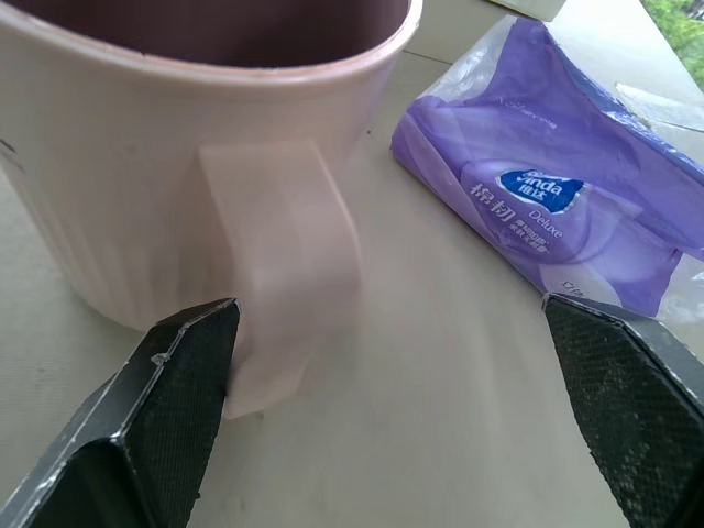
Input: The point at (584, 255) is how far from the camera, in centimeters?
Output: 16.2 centimeters.
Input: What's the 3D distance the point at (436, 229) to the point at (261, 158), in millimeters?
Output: 126 millimeters.
